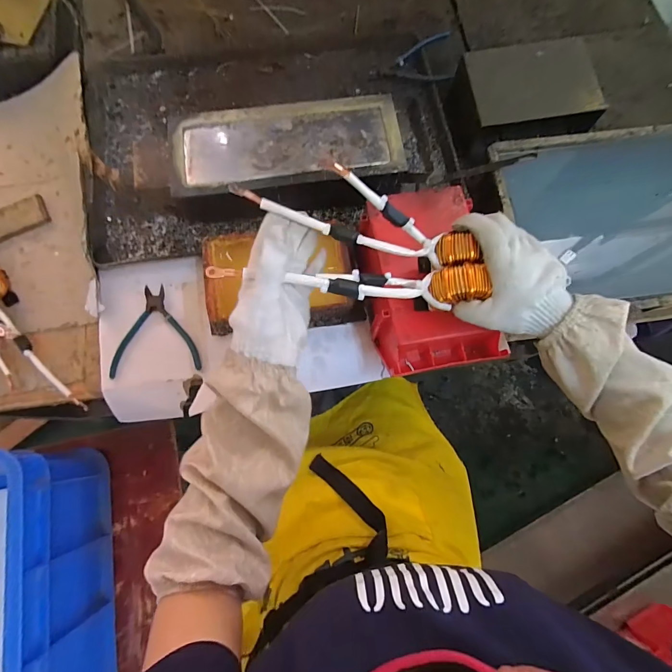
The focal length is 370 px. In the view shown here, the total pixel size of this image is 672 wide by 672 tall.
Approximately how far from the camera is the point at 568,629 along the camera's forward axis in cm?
23.9

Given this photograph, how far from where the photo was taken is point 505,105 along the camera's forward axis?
600 millimetres

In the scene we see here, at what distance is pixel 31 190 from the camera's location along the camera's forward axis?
0.631 meters

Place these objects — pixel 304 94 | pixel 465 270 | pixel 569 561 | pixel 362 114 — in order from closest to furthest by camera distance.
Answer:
pixel 465 270 → pixel 362 114 → pixel 304 94 → pixel 569 561

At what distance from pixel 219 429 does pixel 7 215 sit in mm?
593

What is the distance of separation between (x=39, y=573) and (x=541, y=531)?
1.280 metres

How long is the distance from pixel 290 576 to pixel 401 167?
551 mm

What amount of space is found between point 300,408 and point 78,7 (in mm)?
919

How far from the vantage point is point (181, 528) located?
0.317 m

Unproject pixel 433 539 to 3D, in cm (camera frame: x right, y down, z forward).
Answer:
(11.8, 24.4, 44.5)

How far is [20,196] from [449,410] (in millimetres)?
1276

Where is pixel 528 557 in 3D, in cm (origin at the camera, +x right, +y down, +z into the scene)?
(61.0, 70.1, 116.8)

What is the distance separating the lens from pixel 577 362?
1.141ft

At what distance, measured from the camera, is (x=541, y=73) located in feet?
2.003

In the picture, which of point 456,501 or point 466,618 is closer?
point 466,618

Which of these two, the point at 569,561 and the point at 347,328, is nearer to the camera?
the point at 347,328

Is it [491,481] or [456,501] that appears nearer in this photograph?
[456,501]

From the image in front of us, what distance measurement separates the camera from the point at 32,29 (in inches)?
24.57

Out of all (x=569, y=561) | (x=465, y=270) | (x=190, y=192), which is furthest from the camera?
(x=569, y=561)

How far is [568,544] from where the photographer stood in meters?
1.117

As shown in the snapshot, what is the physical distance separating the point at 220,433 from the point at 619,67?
3.203 ft

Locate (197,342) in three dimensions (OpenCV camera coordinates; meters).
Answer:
(-0.205, 0.010, 0.547)

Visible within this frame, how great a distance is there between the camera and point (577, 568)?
1094mm
